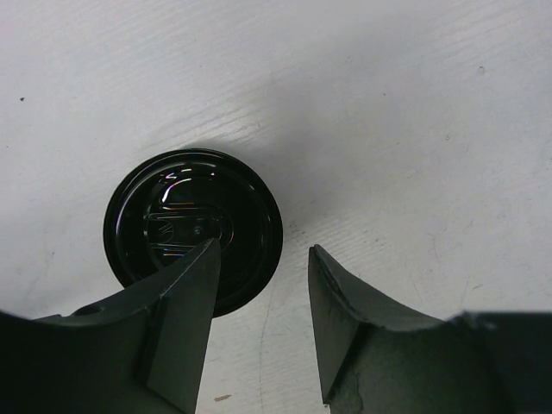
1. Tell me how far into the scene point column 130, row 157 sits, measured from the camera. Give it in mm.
Roughly 197 millimetres from the viewpoint.
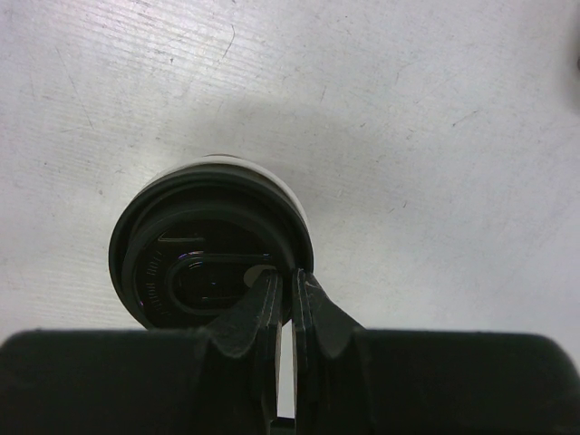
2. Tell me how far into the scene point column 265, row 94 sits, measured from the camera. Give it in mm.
Roughly 236 millimetres from the viewpoint.
